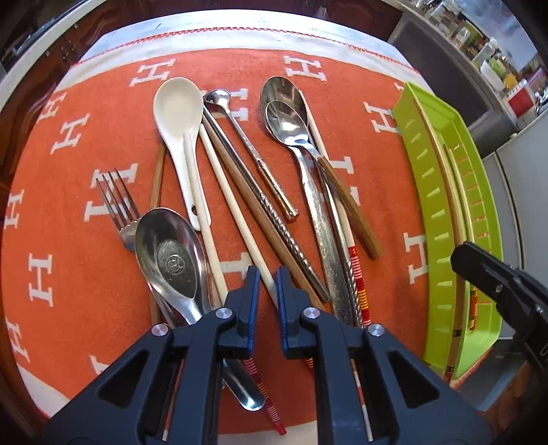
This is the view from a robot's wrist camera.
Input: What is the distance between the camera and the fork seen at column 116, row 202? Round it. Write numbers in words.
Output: thirteen centimetres
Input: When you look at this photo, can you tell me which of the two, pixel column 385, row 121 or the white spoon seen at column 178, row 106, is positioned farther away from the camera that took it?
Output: pixel column 385, row 121
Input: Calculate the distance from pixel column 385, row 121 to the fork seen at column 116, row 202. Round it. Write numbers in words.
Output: twenty-seven centimetres
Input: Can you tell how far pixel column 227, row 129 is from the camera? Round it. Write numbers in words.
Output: fifteen centimetres
